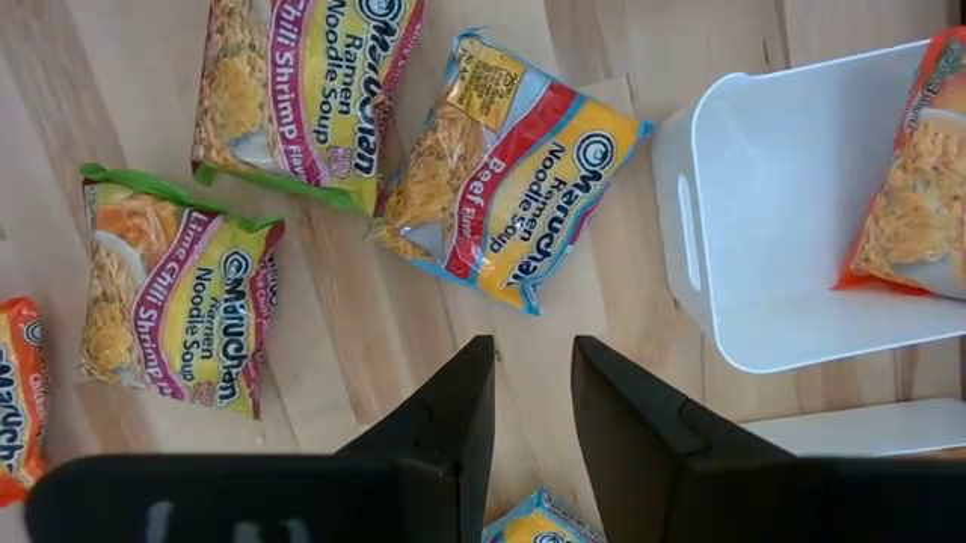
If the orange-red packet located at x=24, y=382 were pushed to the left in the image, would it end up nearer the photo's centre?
no

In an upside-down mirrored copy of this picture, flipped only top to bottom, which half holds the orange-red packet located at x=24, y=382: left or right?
left

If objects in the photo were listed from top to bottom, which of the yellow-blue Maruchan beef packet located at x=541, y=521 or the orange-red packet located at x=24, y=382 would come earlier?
the orange-red packet

